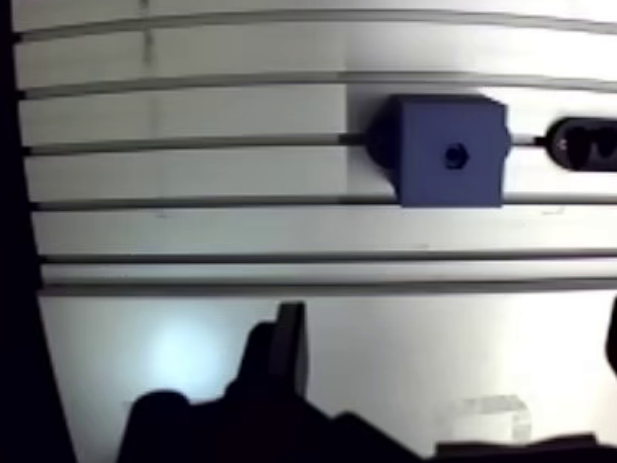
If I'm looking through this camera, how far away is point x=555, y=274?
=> approx. 52.8 cm
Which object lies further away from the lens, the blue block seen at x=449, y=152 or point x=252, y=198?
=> point x=252, y=198
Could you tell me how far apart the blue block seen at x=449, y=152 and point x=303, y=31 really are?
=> approx. 14.8 cm
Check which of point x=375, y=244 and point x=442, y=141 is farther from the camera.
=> point x=375, y=244
